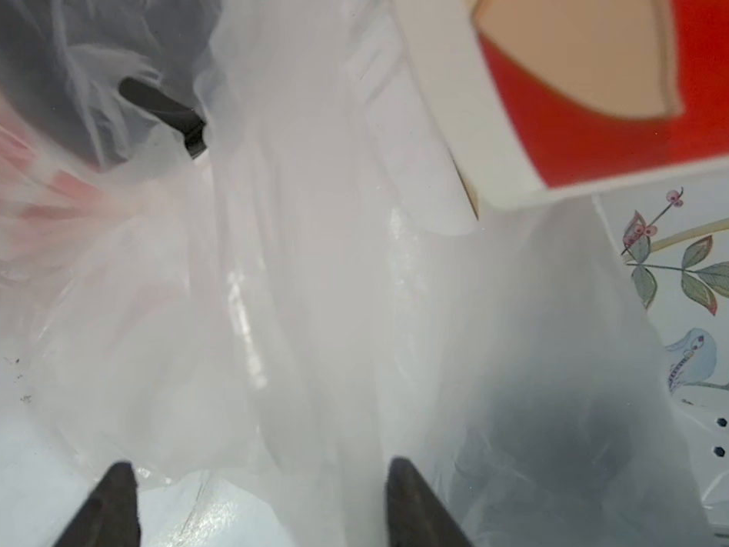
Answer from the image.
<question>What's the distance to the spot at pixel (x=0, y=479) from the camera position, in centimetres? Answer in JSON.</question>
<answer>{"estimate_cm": 23.6}</answer>
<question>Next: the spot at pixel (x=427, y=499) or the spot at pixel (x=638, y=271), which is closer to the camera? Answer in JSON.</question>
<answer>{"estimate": "spot at pixel (x=427, y=499)"}</answer>
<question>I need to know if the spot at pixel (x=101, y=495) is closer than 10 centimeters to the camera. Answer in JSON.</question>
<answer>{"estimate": true}</answer>
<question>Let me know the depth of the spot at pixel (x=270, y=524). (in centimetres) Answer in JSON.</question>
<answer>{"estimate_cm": 34.8}</answer>
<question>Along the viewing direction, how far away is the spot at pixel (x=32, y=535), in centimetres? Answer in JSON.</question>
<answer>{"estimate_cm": 24.3}</answer>
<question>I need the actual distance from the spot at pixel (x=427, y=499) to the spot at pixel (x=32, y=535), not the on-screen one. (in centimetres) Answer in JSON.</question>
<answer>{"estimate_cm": 24.4}</answer>
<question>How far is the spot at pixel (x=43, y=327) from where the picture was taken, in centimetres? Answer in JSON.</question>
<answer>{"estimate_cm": 25.9}</answer>
